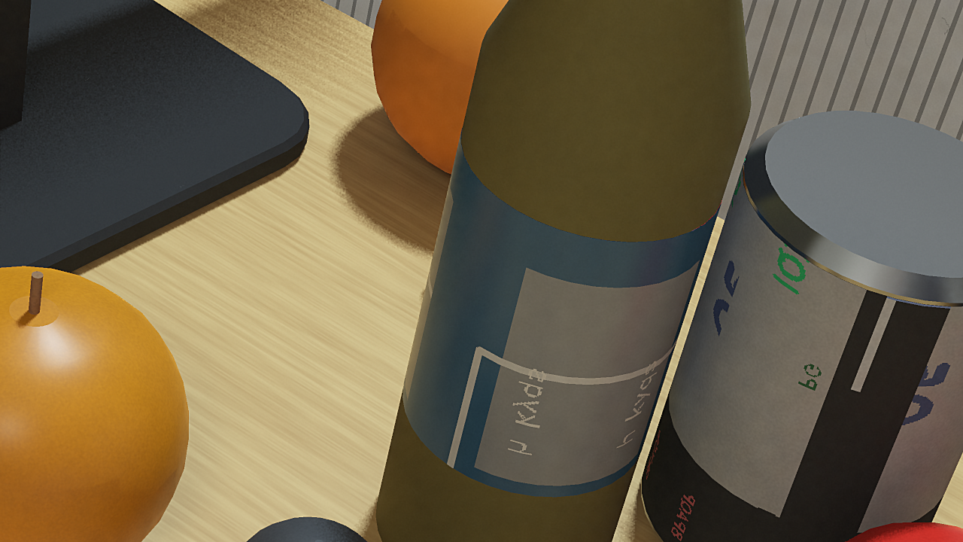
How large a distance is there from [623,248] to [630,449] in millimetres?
68

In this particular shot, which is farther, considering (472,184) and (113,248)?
(113,248)

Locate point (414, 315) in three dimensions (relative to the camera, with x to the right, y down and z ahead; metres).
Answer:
(-0.019, 0.013, 0.611)

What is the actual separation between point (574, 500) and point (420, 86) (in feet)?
0.556

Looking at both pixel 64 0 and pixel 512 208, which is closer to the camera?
pixel 512 208

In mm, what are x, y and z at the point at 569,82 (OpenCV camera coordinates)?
(18, -39, 441)

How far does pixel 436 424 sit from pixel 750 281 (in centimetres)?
8.0

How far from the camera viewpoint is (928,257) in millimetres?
485

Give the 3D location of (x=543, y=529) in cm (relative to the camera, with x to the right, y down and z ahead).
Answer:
(1.5, 6.1, 50.8)

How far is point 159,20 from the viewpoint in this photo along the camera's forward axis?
0.690 meters

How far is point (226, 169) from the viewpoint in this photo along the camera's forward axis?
2.074 ft

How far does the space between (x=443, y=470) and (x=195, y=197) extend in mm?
154

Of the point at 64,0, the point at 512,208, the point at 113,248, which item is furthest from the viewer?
the point at 64,0

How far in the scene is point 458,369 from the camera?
0.489 meters

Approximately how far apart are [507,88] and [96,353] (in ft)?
0.353

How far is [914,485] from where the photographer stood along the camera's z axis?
1.698ft

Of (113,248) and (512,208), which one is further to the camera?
(113,248)

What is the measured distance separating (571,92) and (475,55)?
0.181 metres

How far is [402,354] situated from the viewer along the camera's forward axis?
596 mm

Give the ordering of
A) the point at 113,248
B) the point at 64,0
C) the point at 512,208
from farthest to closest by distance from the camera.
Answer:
the point at 64,0
the point at 113,248
the point at 512,208

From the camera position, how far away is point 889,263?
1.573 feet

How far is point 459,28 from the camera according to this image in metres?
0.621

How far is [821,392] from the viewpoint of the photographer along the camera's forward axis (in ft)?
1.631
